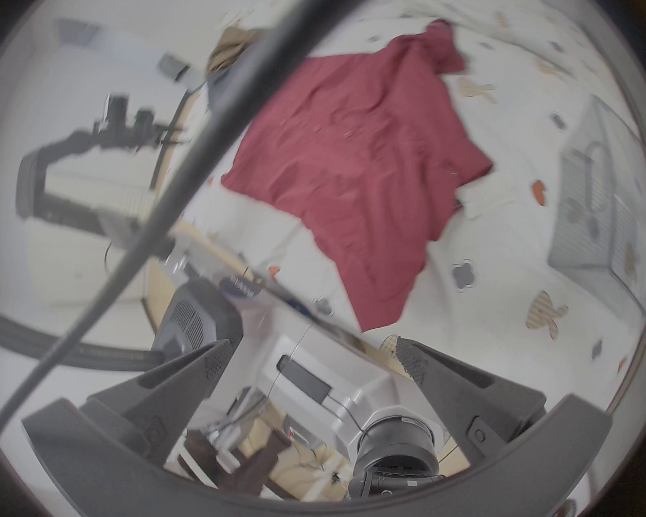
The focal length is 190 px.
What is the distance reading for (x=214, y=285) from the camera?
0.966 feet

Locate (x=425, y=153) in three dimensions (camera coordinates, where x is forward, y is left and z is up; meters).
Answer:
(0.254, -0.168, 0.168)

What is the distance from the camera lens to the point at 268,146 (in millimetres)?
423

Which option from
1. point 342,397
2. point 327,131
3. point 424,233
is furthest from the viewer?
point 327,131

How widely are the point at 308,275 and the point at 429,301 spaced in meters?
0.221

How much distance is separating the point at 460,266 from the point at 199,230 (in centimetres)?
74.6

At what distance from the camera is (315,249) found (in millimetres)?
358

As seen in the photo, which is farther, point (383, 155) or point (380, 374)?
point (383, 155)

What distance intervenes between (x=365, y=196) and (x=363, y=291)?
15.5 centimetres

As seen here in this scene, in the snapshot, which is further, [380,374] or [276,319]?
[276,319]

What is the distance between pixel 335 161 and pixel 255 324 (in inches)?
12.53

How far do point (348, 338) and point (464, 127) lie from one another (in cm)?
42.2

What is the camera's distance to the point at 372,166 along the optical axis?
0.944 ft

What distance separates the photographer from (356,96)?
11.76 inches

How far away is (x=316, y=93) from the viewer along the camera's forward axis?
0.349m

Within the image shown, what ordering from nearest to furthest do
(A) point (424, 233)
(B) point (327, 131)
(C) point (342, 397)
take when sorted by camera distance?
(C) point (342, 397) < (A) point (424, 233) < (B) point (327, 131)

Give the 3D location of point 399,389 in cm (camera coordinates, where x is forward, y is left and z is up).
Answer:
(19.8, -9.9, -16.6)

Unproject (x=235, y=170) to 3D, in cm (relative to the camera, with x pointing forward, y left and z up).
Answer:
(47.5, 25.4, 25.4)

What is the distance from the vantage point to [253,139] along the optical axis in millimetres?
450

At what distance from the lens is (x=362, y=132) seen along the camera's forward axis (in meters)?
0.302

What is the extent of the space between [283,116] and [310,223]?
0.315 metres

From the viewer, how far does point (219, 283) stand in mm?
306

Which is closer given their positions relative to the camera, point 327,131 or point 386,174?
point 386,174
